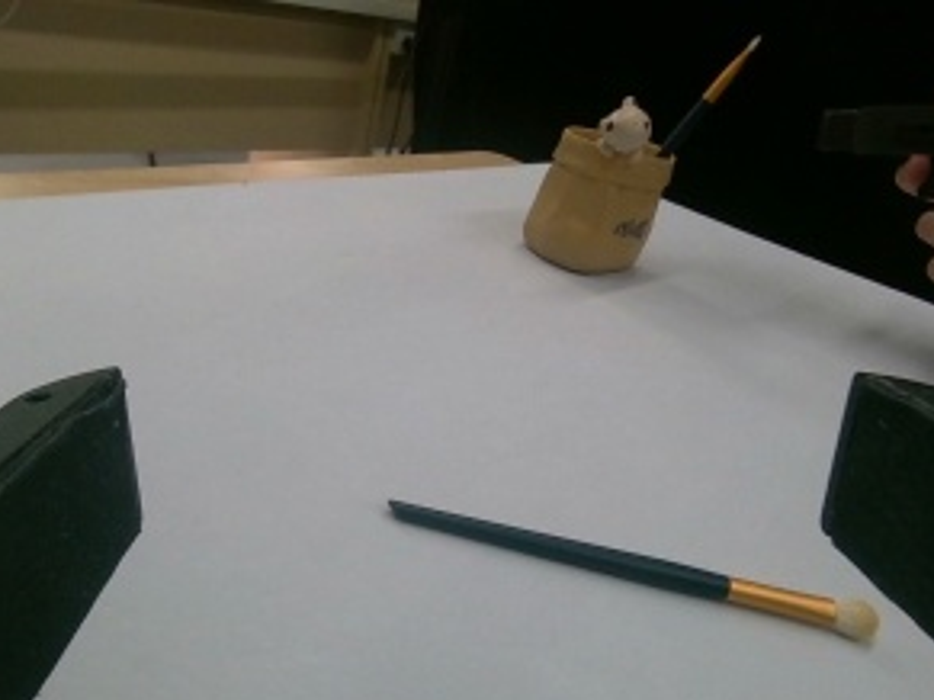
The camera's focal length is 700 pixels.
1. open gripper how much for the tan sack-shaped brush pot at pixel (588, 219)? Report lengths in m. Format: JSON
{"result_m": 0.072}
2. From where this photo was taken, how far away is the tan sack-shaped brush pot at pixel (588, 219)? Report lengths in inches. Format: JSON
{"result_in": 17.0}
